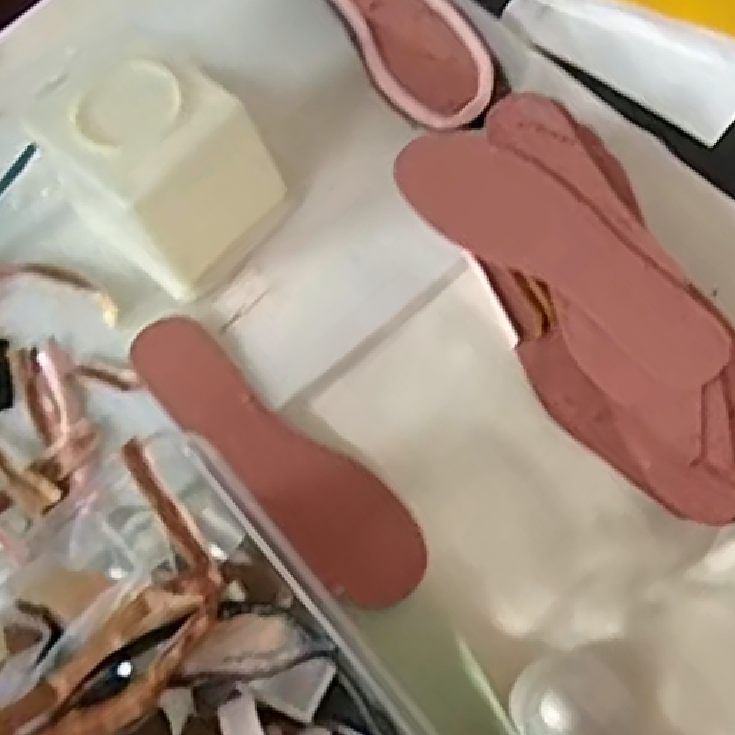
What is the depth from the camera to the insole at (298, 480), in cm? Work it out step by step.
Edges: (158, 319), (409, 595)
Physical span parallel to the image plane: about 23.0 cm
Apparent span = sqrt((409 - 158)^2 + (595 - 319)^2) = 373 px
Focal length: about 990 px
Distance = focal length * physical span / apparent span = 990 * 23.0 / 373 = 61.0 cm
